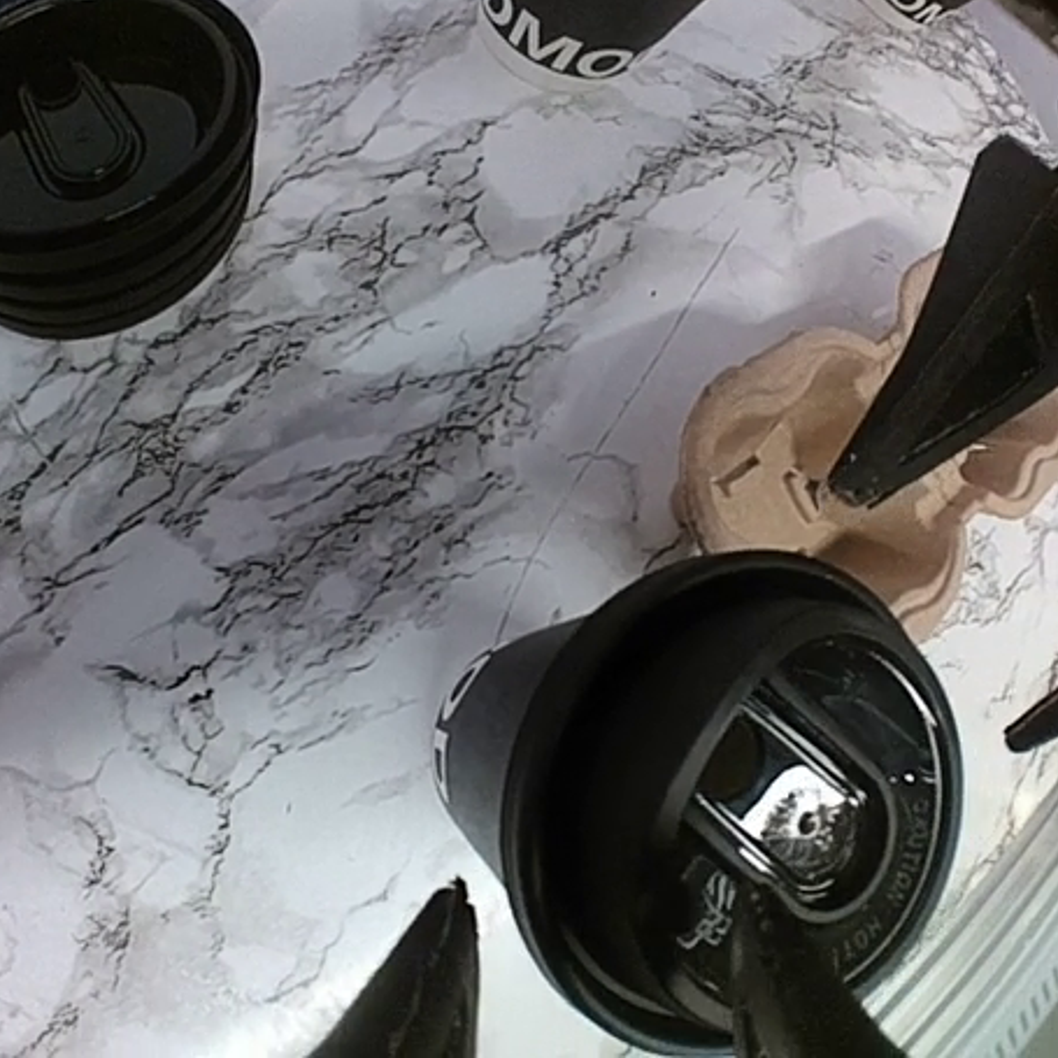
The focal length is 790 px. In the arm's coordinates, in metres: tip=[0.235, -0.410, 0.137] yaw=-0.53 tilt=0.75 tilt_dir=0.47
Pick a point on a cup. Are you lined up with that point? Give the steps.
Cup: at (570, 10)
Spot straight below the gripper: (584, 910)
Error right in the image ≈ 0.029 m
Error up in the image ≈ 0.231 m
Image right, in the arm's axes = (cos(yaw), sin(yaw)) = (cos(-0.53), sin(-0.53)) = (0.863, -0.506)
Image up, in the arm's axes = (-sin(yaw), cos(yaw)) = (0.506, 0.863)
Move = error right × image right + error up × image up = 0.029 × (0.863, -0.506) + 0.231 × (0.506, 0.863) = (0.142, 0.185) m
Goal = tip + move = (0.235, -0.410) + (0.142, 0.185) = (0.377, -0.225) m
Distance to move = √(0.142² + 0.185²) = 0.233 m
Lined up (within 0.02 m)? 0.233 ≥ 0.02, so no
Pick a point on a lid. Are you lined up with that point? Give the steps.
Lid: at (75, 140)
Spot straight below the gripper: (584, 910)
Error right in the image ≈ -0.101 m
Error up in the image ≈ 0.153 m
Image right, in the arm's axes = (cos(yaw), sin(yaw)) = (cos(-0.53), sin(-0.53)) = (0.863, -0.506)
Image up, in the arm's axes = (-sin(yaw), cos(yaw)) = (0.506, 0.863)
Move = error right × image right + error up × image up = -0.101 × (0.863, -0.506) + 0.153 × (0.506, 0.863) = (-0.010, 0.183) m
Goal = tip + move = (0.235, -0.410) + (-0.010, 0.183) = (0.225, -0.227) m
Distance to move = √((-0.010)² + 0.183²) = 0.183 m
Lined up (within 0.02 m)? 0.183 ≥ 0.02, so no
